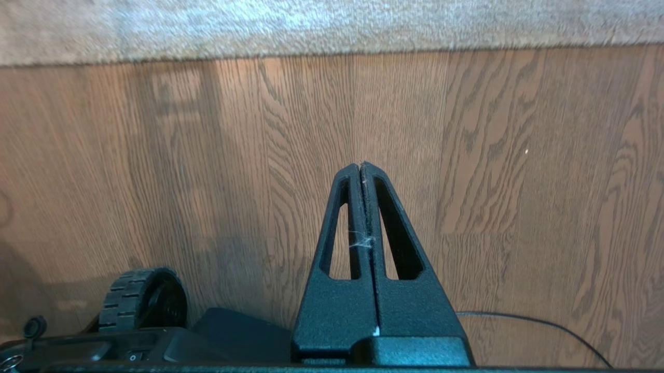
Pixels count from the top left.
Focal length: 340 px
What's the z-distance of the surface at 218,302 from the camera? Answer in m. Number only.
0.585
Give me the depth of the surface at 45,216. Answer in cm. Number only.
53.2
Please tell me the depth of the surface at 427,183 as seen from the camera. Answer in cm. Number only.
49.6
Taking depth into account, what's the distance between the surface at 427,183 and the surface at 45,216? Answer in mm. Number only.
605
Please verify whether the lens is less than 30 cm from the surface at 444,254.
Nope.
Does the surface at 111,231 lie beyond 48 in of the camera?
Nope.
